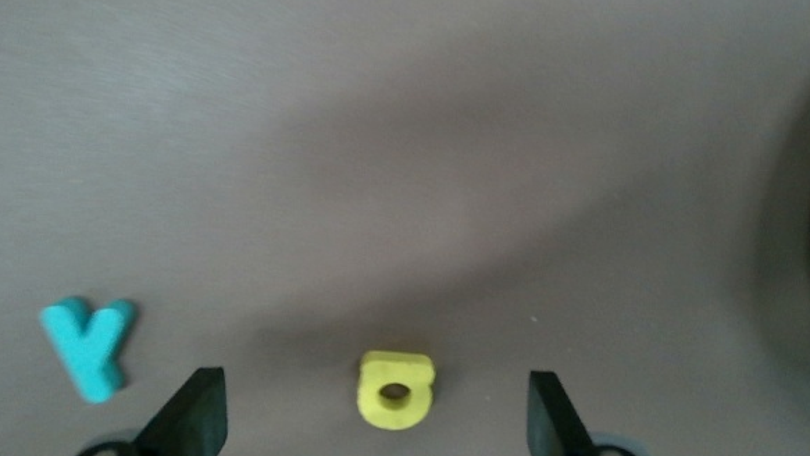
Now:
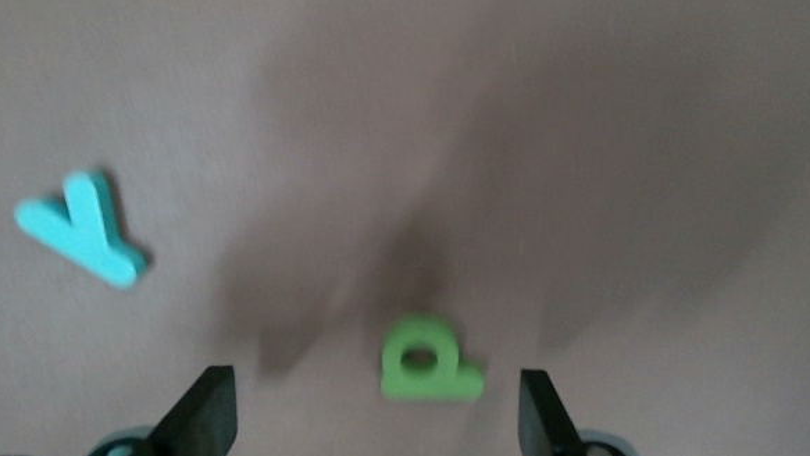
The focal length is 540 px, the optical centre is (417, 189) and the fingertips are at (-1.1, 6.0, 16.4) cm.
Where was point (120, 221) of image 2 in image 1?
[121, 342]
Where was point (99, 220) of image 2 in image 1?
[108, 338]
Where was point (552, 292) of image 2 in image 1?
out of view
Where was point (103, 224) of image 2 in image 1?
[109, 343]
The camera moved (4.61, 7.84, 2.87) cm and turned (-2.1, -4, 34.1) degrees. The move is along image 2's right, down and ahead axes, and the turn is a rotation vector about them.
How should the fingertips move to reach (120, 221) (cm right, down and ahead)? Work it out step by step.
In image 1: (121, 342)
Lens distortion: small
Without the rotation = (121, 342) rotated by (2.1, 4, -34.1) degrees = (293, 441)
Disparity in y = 441 - 221 = 220 px
Pixels from centre = 441 - 189 = 252 px
Depth = (focal length × move down - pixels from centre × move ahead) / disparity = (540 × 7.84 - 252 × 2.87) / 220 = (4233.6 - 723.24) / 220 = 3510.36 / 220 = 16.0 cm
Right of the camera = (x - centre x) × depth / focal length = (120 - 417) × 16.0 / 540 = -8.8 cm
Down from the camera = (y - centre y) × depth / focal length = (221 - 189) × 16.0 / 540 = 0.9 cm
From the fingertips = (right, down, depth) - fingertips = (-8.8, 0.9, 16.0) - (-1.1, 6.0, 16.4) = (-7.7, -5.1, -0.4) cm
Would closing now pinch that exact spot? no
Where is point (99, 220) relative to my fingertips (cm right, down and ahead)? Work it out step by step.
In image 1: (108, 338)
Lens distortion: small
Without the rotation = (108, 338) rotated by (2.1, 4, -34.1) degrees = (281, 444)
Disparity in y = 444 - 220 = 224 px
Pixels from centre = 444 - 189 = 255 px
Depth = (focal length × move down - pixels from centre × move ahead) / disparity = (540 × 7.84 - 255 × 2.87) / 224 = (4233.6 - 731.85) / 224 = 3501.75 / 224 = 15.6 cm
Right of the camera = (x - centre x) × depth / focal length = (99 - 417) × 15.6 / 540 = -9.2 cm
Down from the camera = (y - centre y) × depth / focal length = (220 - 189) × 15.6 / 540 = 0.9 cm
From the fingertips = (right, down, depth) - fingertips = (-9.2, 0.9, 15.6) - (-1.1, 6.0, 16.4) = (-8.1, -5.1, -0.8) cm
Would closing now pinch that exact spot? no
